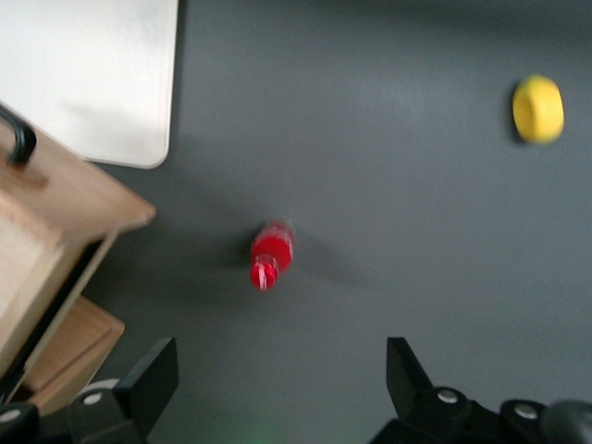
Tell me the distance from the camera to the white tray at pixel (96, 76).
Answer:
Approx. 51.5 centimeters
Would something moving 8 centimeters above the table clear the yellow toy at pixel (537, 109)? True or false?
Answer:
True
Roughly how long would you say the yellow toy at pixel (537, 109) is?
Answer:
Approx. 9.3 centimeters
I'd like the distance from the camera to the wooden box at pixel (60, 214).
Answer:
Approx. 27.3 centimeters
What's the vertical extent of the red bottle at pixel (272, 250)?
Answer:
Approx. 18.9 centimeters
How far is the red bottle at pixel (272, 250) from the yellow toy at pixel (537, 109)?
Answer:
Approx. 40.4 centimeters
